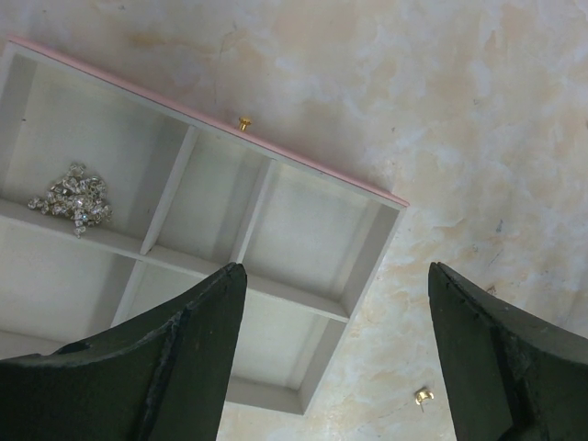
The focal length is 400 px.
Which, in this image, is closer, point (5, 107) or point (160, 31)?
point (5, 107)

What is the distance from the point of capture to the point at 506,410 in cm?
7.7

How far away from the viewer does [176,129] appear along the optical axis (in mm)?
236

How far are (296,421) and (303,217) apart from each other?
6.52 inches

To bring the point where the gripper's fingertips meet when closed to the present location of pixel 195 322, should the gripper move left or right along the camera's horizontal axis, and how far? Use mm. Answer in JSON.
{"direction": "left", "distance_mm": 40}

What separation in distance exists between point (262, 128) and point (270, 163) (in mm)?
27

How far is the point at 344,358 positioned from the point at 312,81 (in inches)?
7.94

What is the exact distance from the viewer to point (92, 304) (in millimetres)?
256

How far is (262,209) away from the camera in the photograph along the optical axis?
25.7cm

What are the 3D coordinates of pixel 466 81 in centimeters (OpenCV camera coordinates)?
(11.7, -9.4, 25.7)

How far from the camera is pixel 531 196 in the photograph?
0.289 m

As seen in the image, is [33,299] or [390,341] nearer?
[33,299]

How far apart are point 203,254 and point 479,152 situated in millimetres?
203

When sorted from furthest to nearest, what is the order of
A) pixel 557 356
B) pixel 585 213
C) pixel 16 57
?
pixel 585 213, pixel 16 57, pixel 557 356

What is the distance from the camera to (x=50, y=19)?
0.707ft

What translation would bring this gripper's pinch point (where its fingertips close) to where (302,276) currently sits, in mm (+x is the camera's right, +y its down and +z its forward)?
(-9, 19, 124)

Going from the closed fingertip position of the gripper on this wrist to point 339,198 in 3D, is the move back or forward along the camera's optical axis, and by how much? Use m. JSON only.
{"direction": "forward", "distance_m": 0.115}

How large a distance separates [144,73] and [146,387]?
197mm

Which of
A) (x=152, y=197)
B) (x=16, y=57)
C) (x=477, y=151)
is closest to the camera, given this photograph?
(x=16, y=57)

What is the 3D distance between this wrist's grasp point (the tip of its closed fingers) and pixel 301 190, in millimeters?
117

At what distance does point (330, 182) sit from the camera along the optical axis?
260 millimetres

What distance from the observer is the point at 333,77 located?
0.800 ft

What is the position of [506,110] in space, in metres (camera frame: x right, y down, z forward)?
(0.152, -0.078, 0.267)

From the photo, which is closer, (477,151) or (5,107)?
(5,107)

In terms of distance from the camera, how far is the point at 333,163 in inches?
10.18

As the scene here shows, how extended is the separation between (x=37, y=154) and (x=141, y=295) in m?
0.098

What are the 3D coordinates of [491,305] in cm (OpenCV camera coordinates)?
(5.1, 2.2, 9.7)
